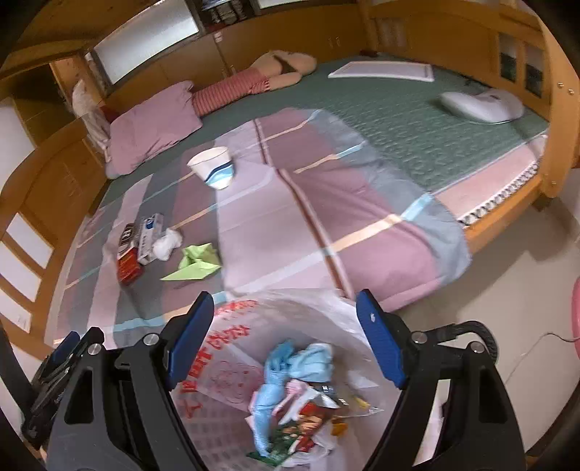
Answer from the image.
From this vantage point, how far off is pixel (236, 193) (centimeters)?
Approximately 43.8 centimeters.

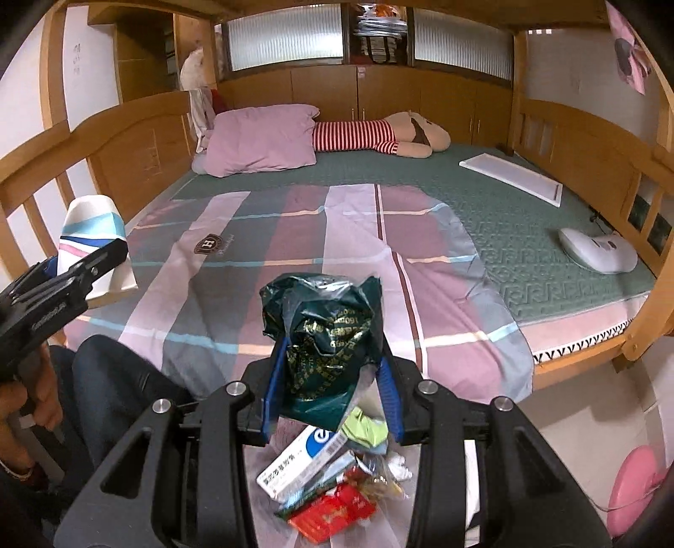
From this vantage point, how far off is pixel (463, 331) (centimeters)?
Approximately 36.5 centimeters.

